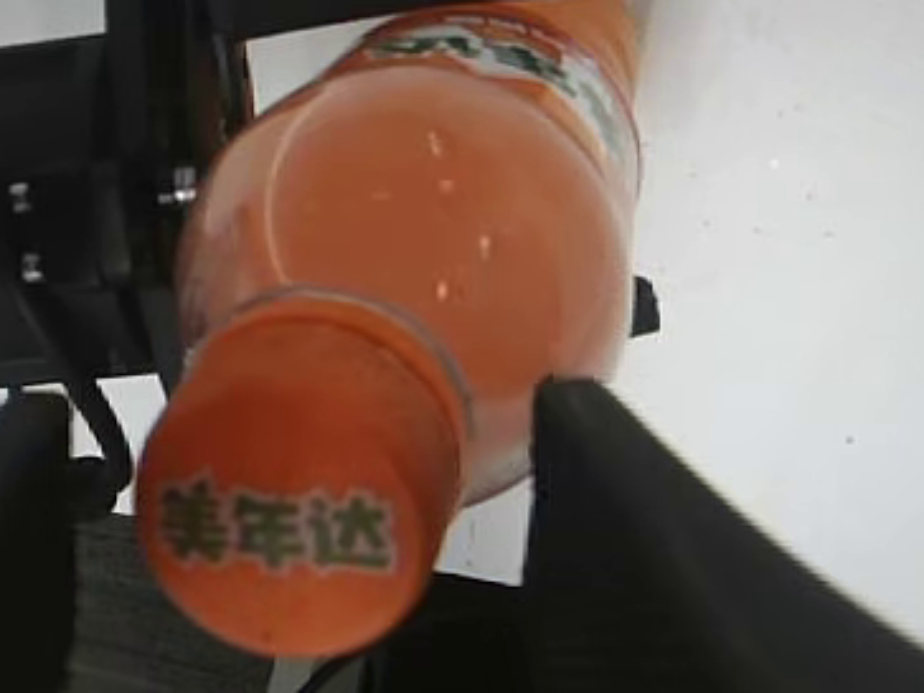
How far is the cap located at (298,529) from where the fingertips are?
13 millimeters
